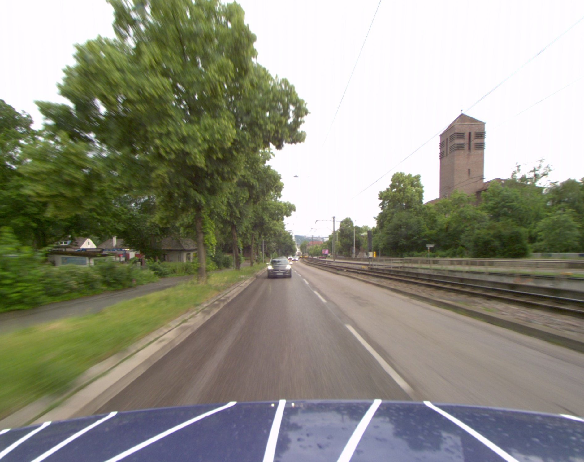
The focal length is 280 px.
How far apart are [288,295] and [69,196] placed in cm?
836

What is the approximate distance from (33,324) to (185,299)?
12.1 ft

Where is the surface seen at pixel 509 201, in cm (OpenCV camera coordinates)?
(3423, -437, 4638)

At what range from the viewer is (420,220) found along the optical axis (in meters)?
52.0

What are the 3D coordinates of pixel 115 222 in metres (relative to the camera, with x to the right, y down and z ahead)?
(-17.89, -0.79, 28.13)

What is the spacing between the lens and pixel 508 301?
9.49m

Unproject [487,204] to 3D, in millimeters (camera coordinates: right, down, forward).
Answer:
(32890, -4307, 49433)

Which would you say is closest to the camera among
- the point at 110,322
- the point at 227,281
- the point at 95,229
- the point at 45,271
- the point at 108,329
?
the point at 108,329

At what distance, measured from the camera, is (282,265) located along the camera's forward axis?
780 inches

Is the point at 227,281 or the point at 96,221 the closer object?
the point at 227,281

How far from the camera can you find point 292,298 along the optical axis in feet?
35.9

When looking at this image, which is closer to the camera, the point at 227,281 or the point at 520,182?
the point at 227,281

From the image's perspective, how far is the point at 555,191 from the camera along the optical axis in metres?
47.6

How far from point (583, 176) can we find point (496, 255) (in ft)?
99.0

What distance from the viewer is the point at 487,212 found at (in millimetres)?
47910

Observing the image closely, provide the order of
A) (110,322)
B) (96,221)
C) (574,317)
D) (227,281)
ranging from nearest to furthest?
(110,322)
(574,317)
(227,281)
(96,221)

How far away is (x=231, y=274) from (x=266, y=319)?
12353 millimetres

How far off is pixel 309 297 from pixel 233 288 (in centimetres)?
396

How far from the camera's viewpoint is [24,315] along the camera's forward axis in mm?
7345

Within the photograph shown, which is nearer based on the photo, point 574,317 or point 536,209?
point 574,317

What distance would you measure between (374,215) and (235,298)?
174 feet

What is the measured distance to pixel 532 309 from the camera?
23.7 ft

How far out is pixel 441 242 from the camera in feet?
167
